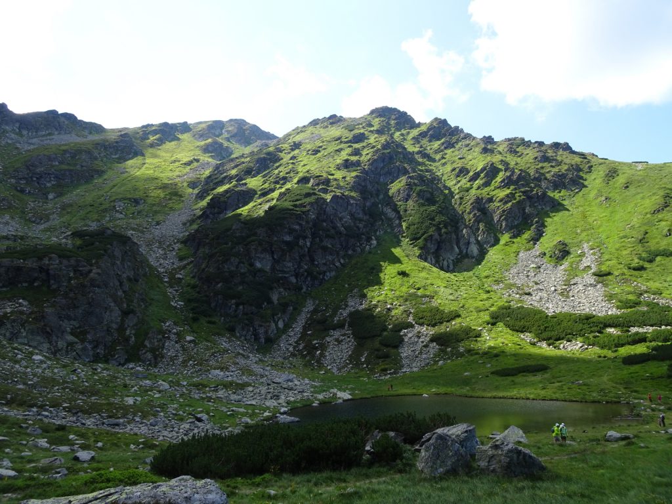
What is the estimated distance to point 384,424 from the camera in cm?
3048

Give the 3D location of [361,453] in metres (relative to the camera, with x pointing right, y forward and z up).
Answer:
(1.69, 23.50, -13.08)

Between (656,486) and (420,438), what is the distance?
50.4 ft

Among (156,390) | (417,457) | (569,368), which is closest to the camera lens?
(417,457)

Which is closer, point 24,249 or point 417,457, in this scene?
point 417,457

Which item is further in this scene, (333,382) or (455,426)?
(333,382)

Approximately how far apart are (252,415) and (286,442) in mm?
23244

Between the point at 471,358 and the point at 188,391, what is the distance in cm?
5020

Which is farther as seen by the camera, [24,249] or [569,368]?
[24,249]

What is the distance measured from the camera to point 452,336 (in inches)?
3061

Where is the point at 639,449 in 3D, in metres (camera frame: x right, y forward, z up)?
(19.55, 23.28, -12.75)

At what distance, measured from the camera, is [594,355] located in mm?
62000

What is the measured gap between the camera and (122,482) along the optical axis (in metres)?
16.8

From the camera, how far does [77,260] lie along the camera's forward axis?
72438 mm

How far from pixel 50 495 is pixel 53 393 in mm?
26526

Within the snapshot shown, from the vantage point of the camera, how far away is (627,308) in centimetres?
7725

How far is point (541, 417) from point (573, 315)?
47375mm

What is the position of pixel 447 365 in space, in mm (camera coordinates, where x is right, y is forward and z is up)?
(21267, 68688, -21641)

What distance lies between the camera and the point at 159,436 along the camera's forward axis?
3266 centimetres

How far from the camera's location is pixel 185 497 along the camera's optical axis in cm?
1364

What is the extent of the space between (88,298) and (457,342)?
7324 cm

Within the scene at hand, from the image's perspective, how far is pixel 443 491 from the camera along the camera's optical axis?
58.4 feet

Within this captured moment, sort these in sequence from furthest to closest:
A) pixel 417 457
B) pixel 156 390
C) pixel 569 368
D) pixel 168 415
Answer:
1. pixel 569 368
2. pixel 156 390
3. pixel 168 415
4. pixel 417 457
